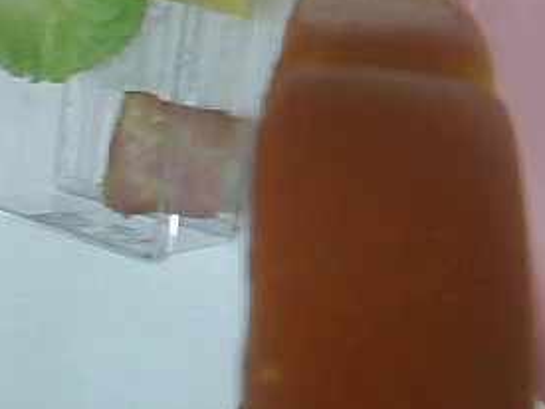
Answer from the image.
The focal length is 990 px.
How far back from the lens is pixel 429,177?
about 0.071 m
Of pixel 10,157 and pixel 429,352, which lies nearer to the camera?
pixel 429,352
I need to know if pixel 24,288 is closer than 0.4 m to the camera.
no
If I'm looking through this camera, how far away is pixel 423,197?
about 0.070 m
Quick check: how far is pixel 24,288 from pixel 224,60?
about 0.171 m
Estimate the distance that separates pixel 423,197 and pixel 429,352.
about 0.011 m
